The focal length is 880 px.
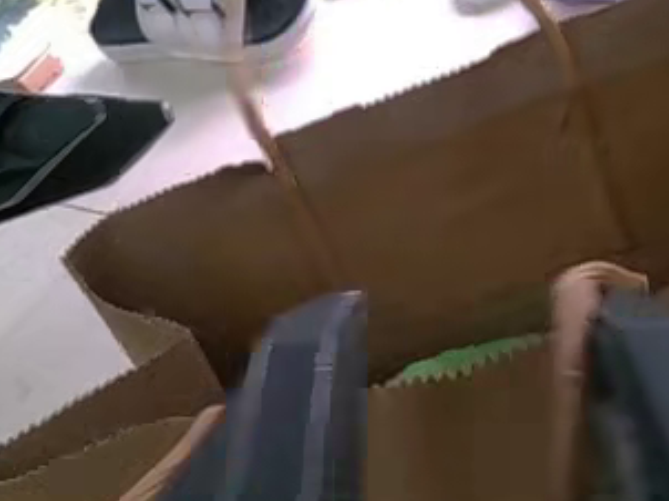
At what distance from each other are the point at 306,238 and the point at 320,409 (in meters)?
0.17

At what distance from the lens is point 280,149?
0.23 metres

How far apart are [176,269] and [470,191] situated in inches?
3.22

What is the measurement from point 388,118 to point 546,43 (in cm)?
4.4

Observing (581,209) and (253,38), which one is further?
(253,38)

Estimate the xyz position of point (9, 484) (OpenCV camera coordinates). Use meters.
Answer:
(-0.052, 0.038, 0.145)

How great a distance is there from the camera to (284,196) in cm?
23.3

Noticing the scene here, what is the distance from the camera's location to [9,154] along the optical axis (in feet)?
0.68

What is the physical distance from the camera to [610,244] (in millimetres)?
248

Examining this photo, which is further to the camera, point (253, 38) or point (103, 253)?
point (253, 38)

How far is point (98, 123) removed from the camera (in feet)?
0.69

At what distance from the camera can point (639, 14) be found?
21.4cm

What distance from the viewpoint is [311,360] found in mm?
80

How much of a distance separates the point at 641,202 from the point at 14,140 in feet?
0.54

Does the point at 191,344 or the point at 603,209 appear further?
the point at 603,209

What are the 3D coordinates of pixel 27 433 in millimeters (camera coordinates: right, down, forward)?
(-53, 32, 155)

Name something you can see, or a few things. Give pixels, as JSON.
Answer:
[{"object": "tan loop handle", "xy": [568, 444]}]

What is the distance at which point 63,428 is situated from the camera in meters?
0.16
